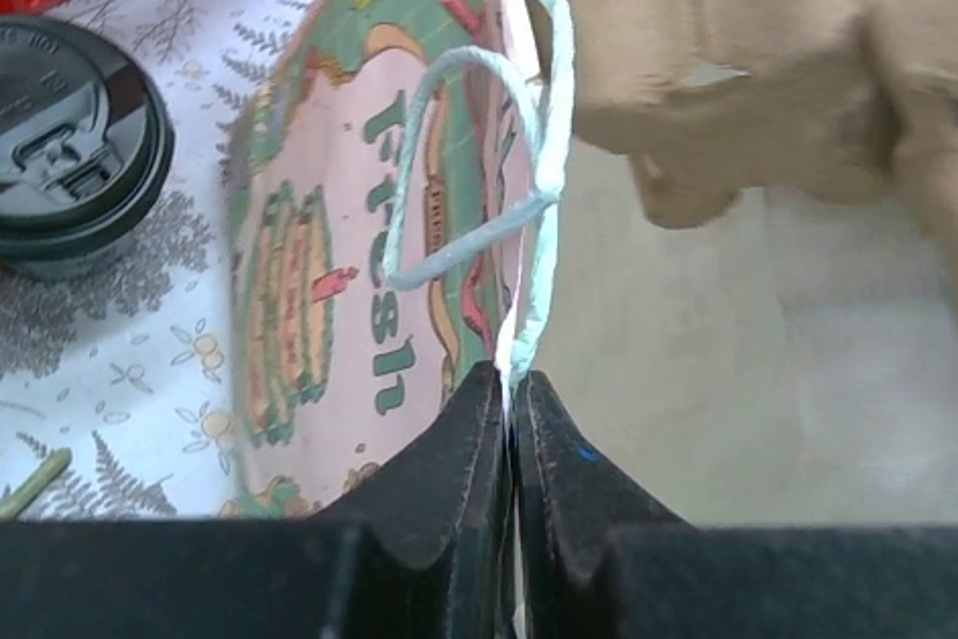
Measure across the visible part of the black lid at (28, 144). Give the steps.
True size ≈ 8.6 cm
Edge pixels: (28, 17), (28, 259)
Size in the image = 259 - 17 = 242 px
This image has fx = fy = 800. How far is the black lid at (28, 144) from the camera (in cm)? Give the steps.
Depth = focal length · true size / size in the image = 800 · 8.6 / 242 = 28.4 cm
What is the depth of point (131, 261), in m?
0.365
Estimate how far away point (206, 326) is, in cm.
36.9
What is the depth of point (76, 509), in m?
0.330
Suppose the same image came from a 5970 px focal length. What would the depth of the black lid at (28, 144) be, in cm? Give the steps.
Depth = focal length · true size / size in the image = 5970 · 8.6 / 242 = 212.2 cm
